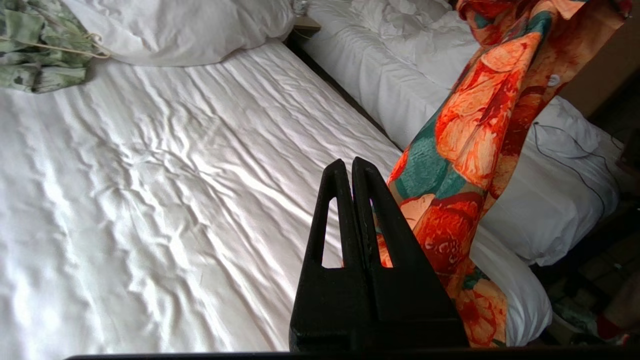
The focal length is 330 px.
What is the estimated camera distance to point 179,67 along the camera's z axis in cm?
90.1

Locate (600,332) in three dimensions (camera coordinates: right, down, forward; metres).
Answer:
(1.143, 0.607, 1.294)

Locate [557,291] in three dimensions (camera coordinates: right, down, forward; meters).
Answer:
(1.168, 0.528, 1.559)

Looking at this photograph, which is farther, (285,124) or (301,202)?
(285,124)

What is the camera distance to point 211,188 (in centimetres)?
62.7

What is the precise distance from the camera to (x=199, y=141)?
2.326 feet

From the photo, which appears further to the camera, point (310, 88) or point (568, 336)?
point (568, 336)

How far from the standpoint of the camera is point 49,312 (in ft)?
1.304

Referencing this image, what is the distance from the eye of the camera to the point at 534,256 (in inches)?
46.49

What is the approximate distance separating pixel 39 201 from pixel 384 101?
135.6 centimetres

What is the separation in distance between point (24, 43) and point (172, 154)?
410 millimetres

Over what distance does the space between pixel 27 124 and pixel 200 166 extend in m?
0.318

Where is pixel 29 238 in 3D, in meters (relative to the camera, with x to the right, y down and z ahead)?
(-0.413, 0.078, 0.455)

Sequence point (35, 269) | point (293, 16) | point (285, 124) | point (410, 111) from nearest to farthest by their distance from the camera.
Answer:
point (35, 269)
point (285, 124)
point (293, 16)
point (410, 111)

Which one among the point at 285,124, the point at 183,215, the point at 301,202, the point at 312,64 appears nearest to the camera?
the point at 183,215

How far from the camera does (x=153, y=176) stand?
0.605m

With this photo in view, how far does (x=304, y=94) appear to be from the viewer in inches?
39.33

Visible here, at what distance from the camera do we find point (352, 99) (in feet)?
5.686

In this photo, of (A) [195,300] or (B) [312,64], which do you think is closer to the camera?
(A) [195,300]

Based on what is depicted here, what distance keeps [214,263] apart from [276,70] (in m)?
0.743

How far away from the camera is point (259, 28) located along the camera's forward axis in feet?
3.526

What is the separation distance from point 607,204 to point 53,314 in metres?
1.607

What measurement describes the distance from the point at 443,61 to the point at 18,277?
4.945ft
